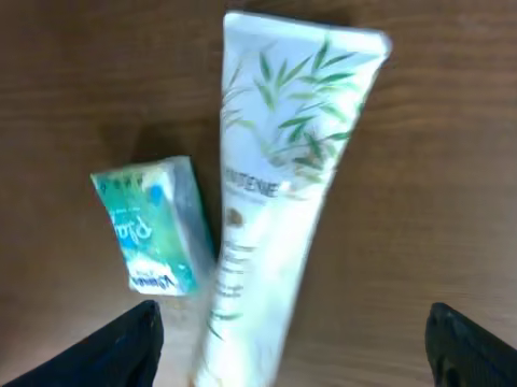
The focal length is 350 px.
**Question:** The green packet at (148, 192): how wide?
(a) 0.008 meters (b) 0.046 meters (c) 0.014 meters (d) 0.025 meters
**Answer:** b

